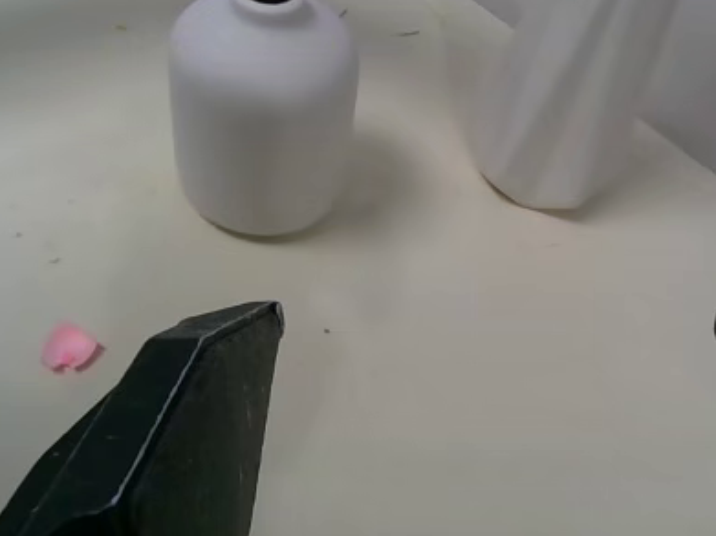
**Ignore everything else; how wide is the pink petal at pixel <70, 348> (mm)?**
about 18 millimeters

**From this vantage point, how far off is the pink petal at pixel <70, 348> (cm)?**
about 25.6 centimeters

